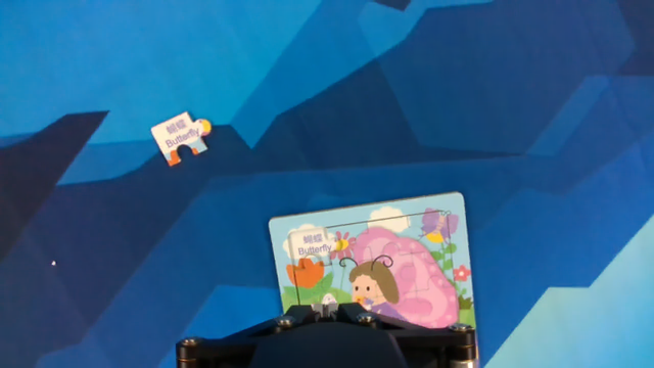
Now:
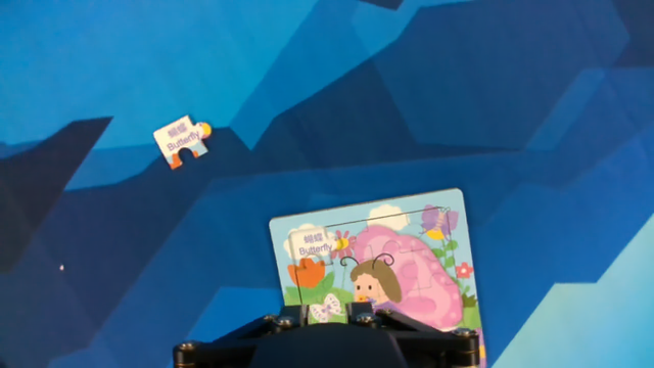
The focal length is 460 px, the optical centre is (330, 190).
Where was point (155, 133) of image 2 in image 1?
[153, 129]
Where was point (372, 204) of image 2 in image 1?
[373, 206]
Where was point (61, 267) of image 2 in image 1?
[53, 263]
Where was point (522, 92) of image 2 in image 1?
[526, 98]
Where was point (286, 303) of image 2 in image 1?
[284, 302]
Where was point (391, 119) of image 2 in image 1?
[395, 121]
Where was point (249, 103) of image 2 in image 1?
[251, 101]
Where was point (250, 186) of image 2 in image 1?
[250, 185]
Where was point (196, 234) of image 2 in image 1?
[194, 233]
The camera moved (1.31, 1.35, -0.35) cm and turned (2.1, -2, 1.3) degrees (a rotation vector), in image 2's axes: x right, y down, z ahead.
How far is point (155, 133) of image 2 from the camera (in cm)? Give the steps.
Same point in image 1: (153, 129)
Lens distortion: small
With the camera's turn undone = (153, 129) rotated by (-2.1, 2, -1.3) degrees = (171, 151)
Shift in y = 151 - 133 = 18 px
Pixels from centre = 151 - 190 = -39 px
Depth = (focal length * move down - pixels from centre * move ahead) / shift = (460 * 1.35 - (-39) * (-0.35)) / 18 = (621 - 13.65) / 18 = 607.35 / 18 = 33.7 cm
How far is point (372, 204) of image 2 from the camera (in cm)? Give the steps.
Same point in image 1: (373, 206)
Lens distortion: small
With the camera's turn undone = (373, 206) rotated by (-2.1, 2, -1.3) degrees = (390, 222)
Shift in x = 390 - 372 = 18 px
Pixels from centre = 390 - 330 = 60 px
Depth = (focal length * move right - pixels from centre * move ahead) / shift = (460 * 1.31 - 60 * (-0.35)) / 18 = (602.6 - (-21)) / 18 = 623.6 / 18 = 34.6 cm
